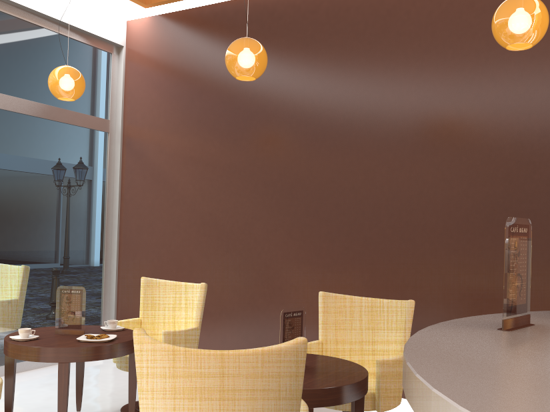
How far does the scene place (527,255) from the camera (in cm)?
227

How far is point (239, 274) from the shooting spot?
5.90m

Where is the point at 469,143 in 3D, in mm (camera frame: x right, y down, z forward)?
(1492, -483, 4512)

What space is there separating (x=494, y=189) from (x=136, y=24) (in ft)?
14.7

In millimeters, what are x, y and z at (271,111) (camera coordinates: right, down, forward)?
(-38, -926, 5802)

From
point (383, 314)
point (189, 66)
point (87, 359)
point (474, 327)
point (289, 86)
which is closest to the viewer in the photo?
point (474, 327)

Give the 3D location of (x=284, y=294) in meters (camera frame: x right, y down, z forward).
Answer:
(0.09, 0.84, 5.60)

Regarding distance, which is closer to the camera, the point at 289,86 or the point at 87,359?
the point at 87,359

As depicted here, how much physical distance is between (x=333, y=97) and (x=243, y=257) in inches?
70.5

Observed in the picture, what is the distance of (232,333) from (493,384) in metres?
4.76

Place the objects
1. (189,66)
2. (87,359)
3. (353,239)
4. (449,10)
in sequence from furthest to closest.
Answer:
(189,66), (353,239), (449,10), (87,359)

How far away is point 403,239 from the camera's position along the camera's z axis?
487cm

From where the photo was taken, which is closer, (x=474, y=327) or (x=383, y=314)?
(x=474, y=327)

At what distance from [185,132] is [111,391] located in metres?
2.73

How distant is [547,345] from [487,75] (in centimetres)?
305

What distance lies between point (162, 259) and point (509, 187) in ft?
12.2

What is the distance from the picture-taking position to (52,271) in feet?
20.0

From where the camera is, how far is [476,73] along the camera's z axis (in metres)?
4.51

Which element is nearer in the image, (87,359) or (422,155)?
(87,359)

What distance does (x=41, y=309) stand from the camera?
5960 millimetres

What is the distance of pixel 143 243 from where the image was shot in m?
6.58

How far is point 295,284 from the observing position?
5530 millimetres

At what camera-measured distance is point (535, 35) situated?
3.18m
